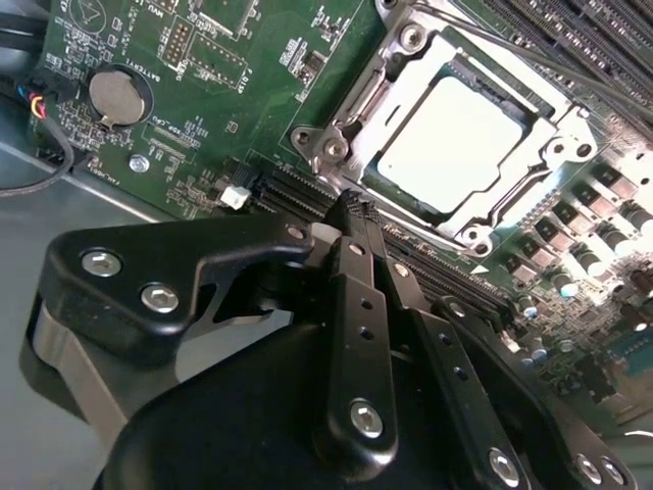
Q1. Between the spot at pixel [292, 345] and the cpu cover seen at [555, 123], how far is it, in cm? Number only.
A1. 13.2

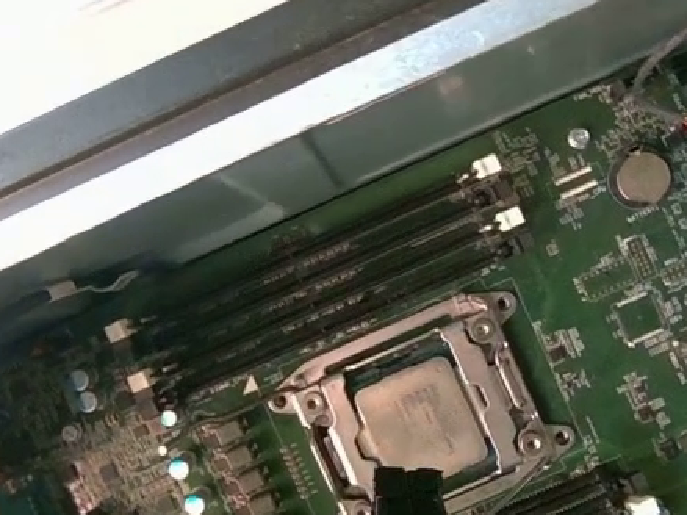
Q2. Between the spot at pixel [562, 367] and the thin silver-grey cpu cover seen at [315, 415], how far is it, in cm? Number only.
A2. 9.6

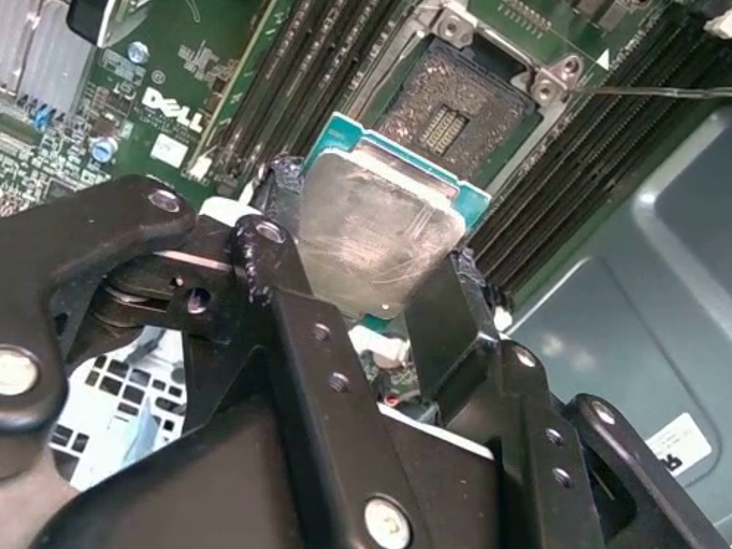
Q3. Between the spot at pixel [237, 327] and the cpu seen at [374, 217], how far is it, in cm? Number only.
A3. 5.5

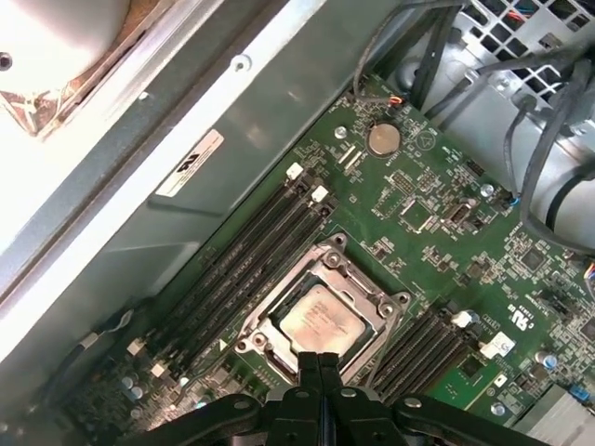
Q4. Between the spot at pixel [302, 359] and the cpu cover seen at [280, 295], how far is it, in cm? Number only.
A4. 9.5

